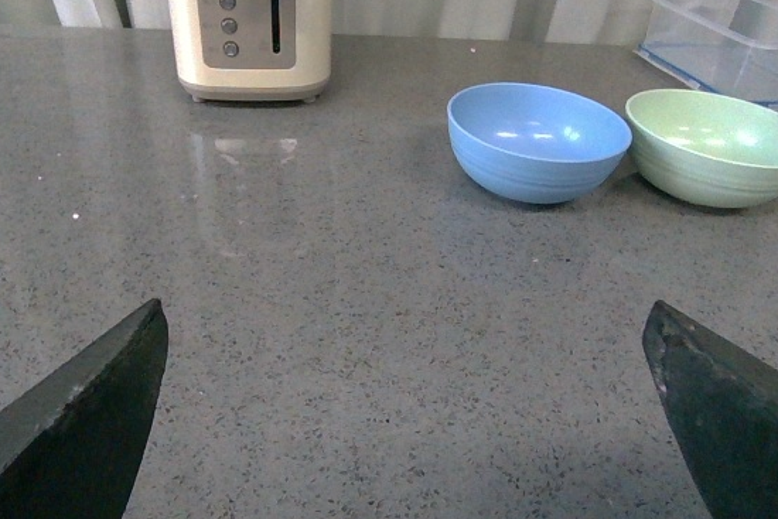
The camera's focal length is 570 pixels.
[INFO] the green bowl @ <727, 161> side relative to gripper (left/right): Right.
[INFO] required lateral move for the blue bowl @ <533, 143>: Right.
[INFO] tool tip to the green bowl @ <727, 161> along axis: 26.4 cm.
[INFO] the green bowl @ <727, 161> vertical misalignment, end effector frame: Down 9.6 cm.
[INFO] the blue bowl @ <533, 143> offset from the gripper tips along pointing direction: 35.8 cm.
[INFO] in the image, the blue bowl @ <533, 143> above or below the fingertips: Above.
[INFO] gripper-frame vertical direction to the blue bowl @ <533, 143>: Down.
